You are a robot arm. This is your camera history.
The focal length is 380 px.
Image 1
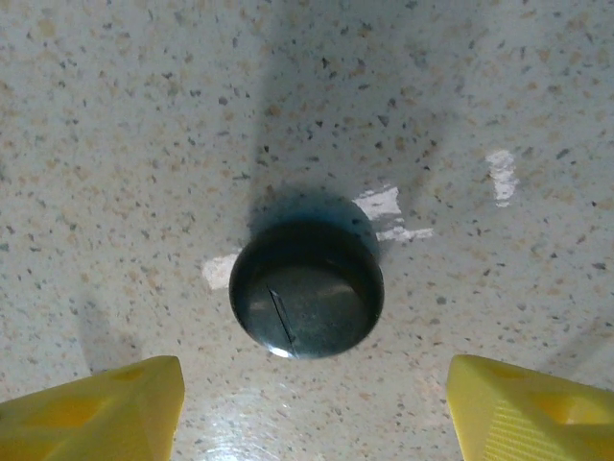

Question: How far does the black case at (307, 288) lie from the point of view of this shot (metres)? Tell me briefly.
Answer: 0.108 meters, roughly.

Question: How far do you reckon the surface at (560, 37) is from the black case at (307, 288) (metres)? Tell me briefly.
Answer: Roughly 0.089 meters.

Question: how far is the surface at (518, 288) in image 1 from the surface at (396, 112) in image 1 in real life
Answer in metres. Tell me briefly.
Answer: Somewhere around 0.075 meters.

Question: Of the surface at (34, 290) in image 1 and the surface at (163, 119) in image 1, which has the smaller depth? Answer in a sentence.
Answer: The surface at (163, 119) in image 1 is nearer.

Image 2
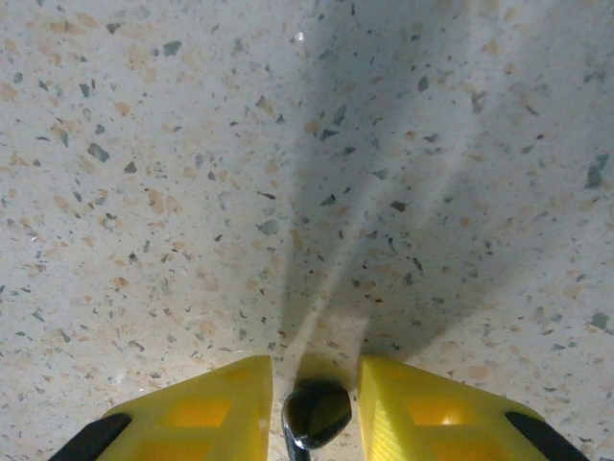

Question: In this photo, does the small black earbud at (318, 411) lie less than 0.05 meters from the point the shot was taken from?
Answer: No.

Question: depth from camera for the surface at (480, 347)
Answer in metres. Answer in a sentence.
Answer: Its depth is about 0.084 meters.

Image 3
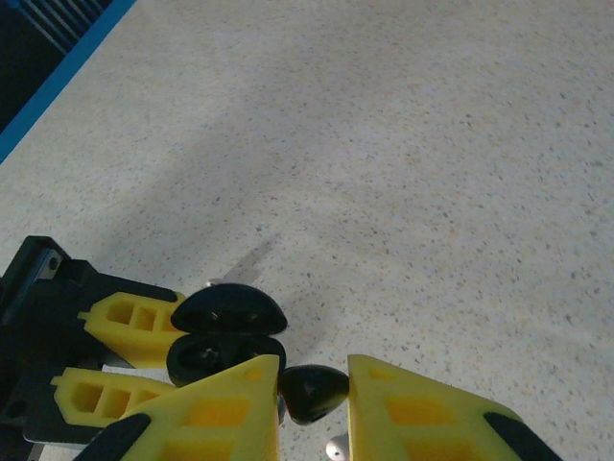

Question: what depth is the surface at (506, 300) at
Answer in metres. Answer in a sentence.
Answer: I'd say 0.267 meters.

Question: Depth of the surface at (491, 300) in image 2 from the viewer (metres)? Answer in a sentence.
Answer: The depth is 0.080 meters.

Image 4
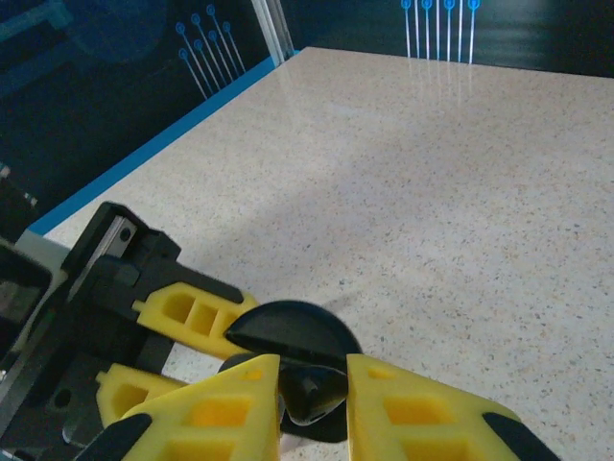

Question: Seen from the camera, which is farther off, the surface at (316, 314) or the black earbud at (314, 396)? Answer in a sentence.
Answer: The surface at (316, 314) is the more distant one.

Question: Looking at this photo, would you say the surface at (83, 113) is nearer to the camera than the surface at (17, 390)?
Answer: No.

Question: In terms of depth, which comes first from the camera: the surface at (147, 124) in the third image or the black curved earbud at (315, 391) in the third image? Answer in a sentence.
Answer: Pretty sure it's the black curved earbud at (315, 391) in the third image.

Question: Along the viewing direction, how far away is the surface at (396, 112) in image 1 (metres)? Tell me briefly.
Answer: 0.101 meters or so.

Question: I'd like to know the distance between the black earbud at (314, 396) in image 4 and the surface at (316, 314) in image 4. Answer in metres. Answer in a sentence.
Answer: It's about 0.034 meters.

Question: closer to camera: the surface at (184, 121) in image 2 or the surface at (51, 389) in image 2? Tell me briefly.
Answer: Should be the surface at (184, 121) in image 2.

